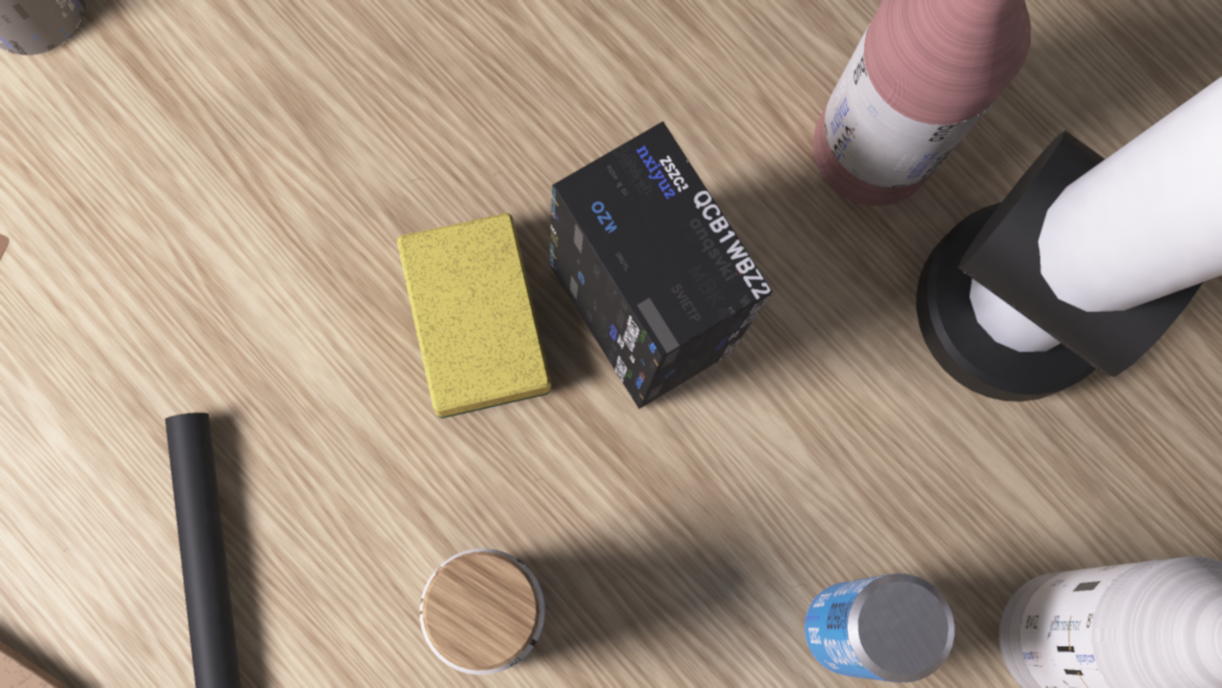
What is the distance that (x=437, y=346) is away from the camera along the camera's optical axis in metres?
0.86

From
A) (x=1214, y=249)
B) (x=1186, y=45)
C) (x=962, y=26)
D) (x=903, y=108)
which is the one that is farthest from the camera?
(x=1186, y=45)

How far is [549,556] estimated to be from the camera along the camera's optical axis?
2.875 ft

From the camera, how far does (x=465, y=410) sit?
878mm

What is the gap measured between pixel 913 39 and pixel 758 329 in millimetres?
233

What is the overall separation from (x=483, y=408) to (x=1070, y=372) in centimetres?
34.0

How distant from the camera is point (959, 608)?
881 mm

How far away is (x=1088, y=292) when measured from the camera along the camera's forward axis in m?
0.72

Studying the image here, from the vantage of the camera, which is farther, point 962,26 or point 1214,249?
point 962,26

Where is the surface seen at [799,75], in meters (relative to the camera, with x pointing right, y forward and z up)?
(0.116, 0.938, 0.165)

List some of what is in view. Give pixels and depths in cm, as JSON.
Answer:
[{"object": "box", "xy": [652, 264], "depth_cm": 73.7}, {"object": "can", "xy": [880, 628], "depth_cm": 74.4}]

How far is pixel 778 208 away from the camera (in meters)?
0.92

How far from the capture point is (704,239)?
0.74 meters

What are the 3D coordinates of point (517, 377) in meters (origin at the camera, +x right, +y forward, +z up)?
(-0.053, 0.862, -0.019)

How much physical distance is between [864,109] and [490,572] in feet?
1.02

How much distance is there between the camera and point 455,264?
2.863 feet

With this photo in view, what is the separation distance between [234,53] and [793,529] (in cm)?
44.2

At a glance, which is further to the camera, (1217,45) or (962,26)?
(1217,45)
